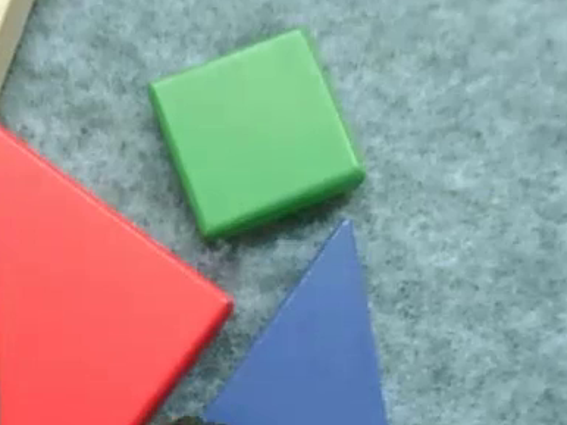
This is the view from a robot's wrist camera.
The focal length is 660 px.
What width must the gripper clear to close on the green square?
Approximately 34 mm
Give the depth of the green square relative to the camera.
Approximately 133 mm
Tell me how far into the scene the dark blue triangle near (304,391) sits, measured from the camera.
Approximately 125 mm
